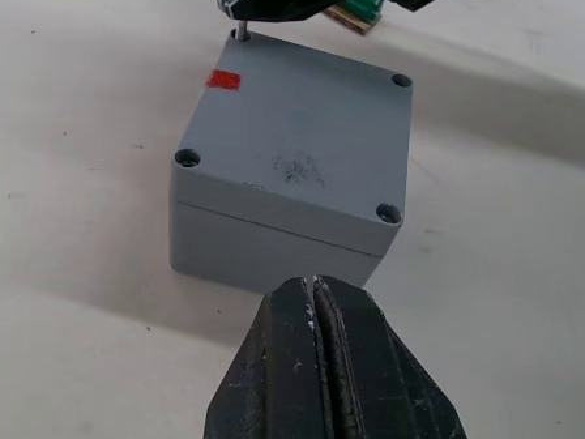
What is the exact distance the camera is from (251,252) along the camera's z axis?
0.173 metres

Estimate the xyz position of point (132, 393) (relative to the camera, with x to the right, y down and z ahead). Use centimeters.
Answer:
(-5.3, 5.7, 16.3)

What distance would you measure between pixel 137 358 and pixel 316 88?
0.113m

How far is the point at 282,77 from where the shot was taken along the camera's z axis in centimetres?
18.4

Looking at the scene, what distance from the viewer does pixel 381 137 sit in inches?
6.86

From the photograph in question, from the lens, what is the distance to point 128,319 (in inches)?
7.03

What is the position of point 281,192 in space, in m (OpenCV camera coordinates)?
(-0.003, -0.008, 0.150)

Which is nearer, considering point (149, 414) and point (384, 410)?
point (384, 410)

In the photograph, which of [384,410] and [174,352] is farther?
[174,352]

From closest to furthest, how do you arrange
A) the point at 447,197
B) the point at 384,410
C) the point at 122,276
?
the point at 384,410
the point at 122,276
the point at 447,197

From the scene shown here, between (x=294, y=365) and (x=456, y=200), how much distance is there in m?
0.196

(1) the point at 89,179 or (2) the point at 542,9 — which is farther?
(2) the point at 542,9

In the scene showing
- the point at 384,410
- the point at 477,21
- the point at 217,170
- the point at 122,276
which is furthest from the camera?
the point at 477,21

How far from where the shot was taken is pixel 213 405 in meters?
0.064

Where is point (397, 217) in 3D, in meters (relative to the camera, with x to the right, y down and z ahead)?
(0.031, 0.000, 0.155)

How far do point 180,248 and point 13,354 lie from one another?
0.066m

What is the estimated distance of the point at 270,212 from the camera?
156 millimetres

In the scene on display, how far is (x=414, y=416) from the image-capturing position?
0.062 metres

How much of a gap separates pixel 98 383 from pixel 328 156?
0.346ft

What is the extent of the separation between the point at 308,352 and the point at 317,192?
3.44 inches

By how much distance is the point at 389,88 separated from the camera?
19.1cm

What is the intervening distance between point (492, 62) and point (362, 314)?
292 millimetres

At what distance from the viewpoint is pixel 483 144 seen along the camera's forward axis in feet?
0.902
